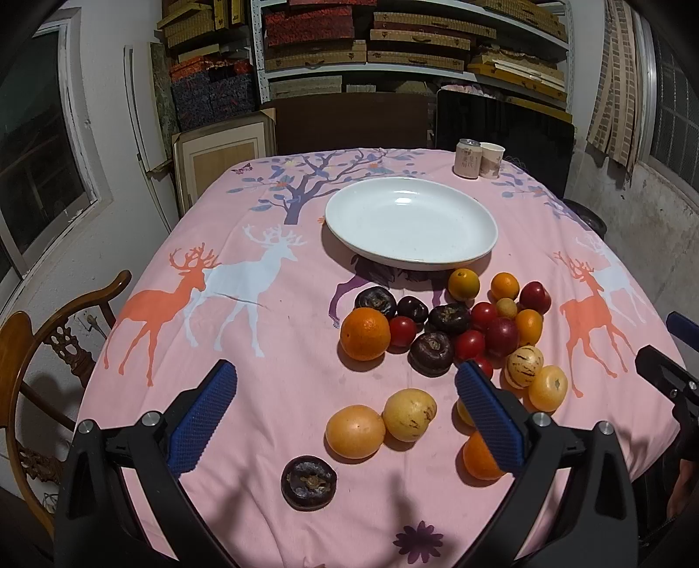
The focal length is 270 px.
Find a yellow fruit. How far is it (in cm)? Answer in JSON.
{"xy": [464, 285], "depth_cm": 27.2}
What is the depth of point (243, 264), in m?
0.344
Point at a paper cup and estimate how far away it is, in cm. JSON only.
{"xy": [493, 152], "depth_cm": 52.0}
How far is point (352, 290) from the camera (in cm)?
31.3
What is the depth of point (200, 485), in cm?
14.9
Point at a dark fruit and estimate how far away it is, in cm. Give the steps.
Position in the image: (377, 298)
Edges: (359, 294), (396, 306)
Size in the image = √((396 - 359)² + (306 - 294)²) = 39 px
Physical size ≈ 4.1 cm
Distance = focal length · physical size / size in the image = 270 · 4.1 / 39 = 28.4 cm
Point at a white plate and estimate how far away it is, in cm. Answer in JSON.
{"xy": [411, 223], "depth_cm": 40.4}
